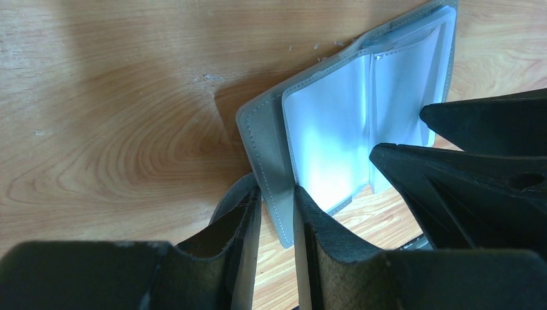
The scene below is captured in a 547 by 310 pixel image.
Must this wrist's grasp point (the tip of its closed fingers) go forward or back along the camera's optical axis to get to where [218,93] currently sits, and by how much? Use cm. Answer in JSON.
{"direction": "back", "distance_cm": 3.3}

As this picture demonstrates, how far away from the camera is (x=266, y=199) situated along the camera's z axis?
145 millimetres

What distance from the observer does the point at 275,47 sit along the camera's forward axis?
0.121 meters

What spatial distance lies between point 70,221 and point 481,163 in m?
0.160

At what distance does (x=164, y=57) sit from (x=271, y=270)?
15.3 centimetres

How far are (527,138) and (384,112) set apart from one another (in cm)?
6.9

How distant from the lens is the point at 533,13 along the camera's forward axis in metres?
0.228

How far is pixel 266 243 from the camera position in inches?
7.00

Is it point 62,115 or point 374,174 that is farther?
point 374,174

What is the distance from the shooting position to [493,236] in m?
0.107

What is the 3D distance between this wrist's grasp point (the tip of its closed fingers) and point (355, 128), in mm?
56

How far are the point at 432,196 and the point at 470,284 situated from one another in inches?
4.48

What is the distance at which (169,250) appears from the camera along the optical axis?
3.3 cm

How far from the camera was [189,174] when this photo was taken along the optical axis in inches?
4.97

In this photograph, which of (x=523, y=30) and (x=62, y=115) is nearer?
(x=62, y=115)

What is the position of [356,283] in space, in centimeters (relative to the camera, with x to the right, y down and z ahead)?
(1.2, 1.9, 4.2)

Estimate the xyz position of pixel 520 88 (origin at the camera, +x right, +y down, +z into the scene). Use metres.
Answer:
(0.252, -0.072, 0.286)

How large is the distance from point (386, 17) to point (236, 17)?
85 millimetres

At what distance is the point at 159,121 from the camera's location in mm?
109

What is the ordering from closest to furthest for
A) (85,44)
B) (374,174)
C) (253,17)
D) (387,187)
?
(85,44) < (253,17) < (374,174) < (387,187)

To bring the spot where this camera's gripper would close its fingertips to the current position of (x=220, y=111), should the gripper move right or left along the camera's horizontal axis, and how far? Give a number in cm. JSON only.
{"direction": "left", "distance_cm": 2.4}

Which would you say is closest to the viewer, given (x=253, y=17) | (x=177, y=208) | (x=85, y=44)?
(x=85, y=44)

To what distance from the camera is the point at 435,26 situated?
0.489ft

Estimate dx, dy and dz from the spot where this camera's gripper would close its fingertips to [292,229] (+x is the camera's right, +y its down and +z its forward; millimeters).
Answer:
(10, 26, 20)

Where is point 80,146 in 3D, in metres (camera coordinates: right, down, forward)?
(-0.070, -0.004, 0.098)

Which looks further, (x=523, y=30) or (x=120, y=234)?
(x=523, y=30)
